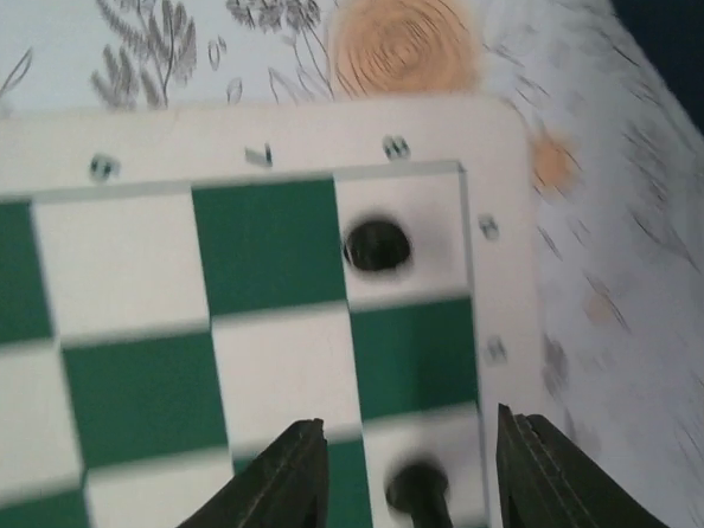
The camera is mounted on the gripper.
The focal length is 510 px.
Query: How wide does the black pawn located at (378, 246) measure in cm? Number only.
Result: 1.8
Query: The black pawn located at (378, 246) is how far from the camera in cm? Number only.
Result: 13.4
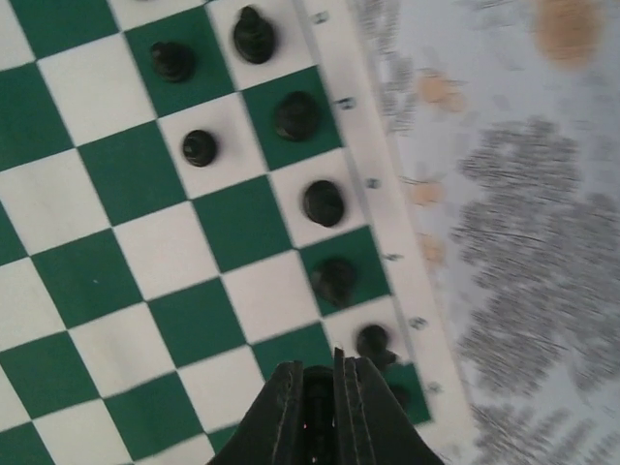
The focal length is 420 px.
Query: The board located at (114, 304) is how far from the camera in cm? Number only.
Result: 19.2
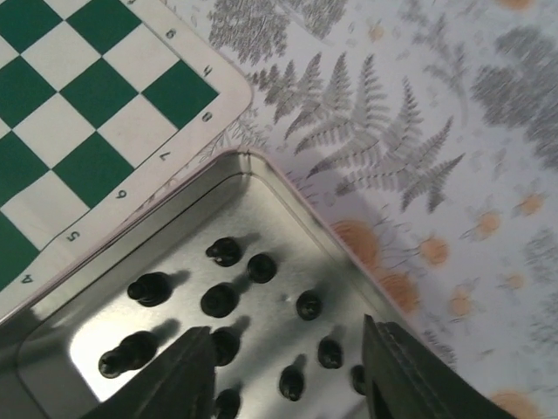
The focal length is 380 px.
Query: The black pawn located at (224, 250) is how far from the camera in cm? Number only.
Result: 22.5
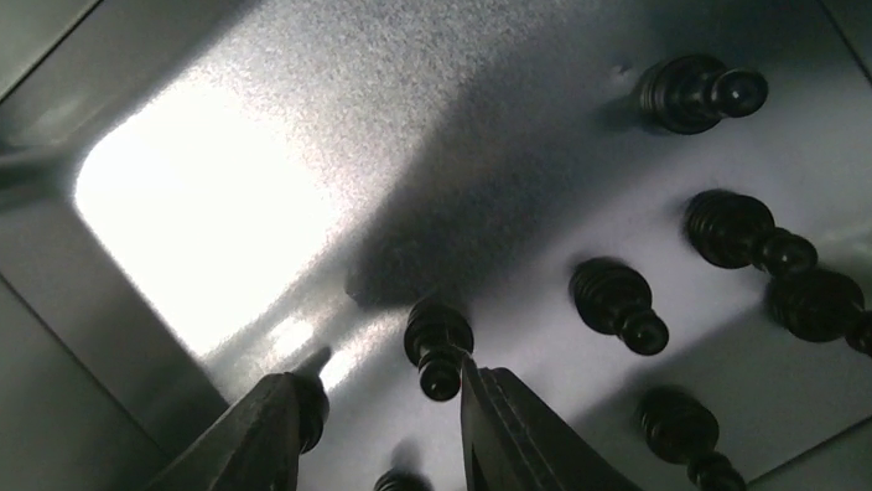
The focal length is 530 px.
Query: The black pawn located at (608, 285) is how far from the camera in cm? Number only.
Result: 11.4
